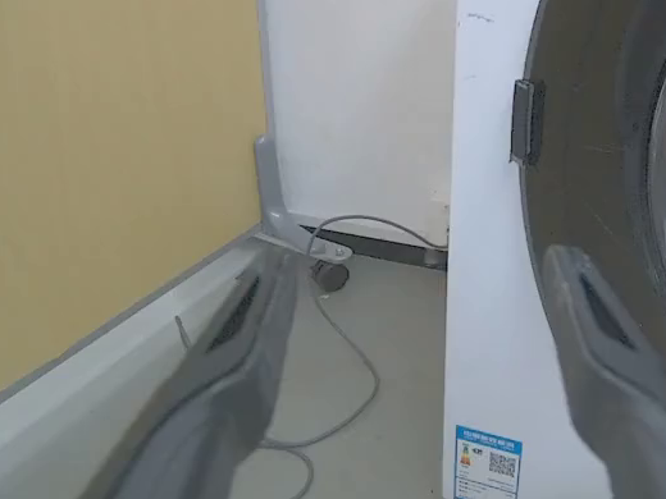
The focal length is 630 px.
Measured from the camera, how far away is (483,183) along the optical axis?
19.25 inches

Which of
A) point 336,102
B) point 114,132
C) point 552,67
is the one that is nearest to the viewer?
point 552,67

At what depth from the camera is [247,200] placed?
1.22 metres

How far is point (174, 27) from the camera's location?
0.95 metres

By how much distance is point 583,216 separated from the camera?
43.6cm

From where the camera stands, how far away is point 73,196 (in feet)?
2.90

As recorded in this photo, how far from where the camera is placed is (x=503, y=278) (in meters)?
0.52

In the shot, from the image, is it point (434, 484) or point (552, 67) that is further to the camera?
point (434, 484)

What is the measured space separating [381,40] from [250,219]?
42.4 centimetres

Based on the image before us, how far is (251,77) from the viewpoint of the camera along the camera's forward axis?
1131mm

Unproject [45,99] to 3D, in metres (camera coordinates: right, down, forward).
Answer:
(-0.341, -0.182, 0.807)

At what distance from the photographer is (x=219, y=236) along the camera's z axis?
1170 mm

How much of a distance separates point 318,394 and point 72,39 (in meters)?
0.56

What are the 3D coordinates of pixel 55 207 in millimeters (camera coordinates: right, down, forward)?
(-350, -54, 865)

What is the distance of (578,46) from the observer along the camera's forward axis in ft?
1.27

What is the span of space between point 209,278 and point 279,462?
1.465 feet

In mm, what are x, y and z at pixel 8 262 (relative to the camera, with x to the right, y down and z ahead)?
(-388, 15, 827)

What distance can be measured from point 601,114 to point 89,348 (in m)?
0.81

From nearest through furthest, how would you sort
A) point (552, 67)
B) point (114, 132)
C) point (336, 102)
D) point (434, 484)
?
point (552, 67) < point (434, 484) < point (114, 132) < point (336, 102)

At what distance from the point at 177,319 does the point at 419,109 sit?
0.55m

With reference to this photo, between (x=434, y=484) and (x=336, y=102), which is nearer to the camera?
(x=434, y=484)

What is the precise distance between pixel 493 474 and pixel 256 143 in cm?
76.3

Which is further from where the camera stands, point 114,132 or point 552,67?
point 114,132
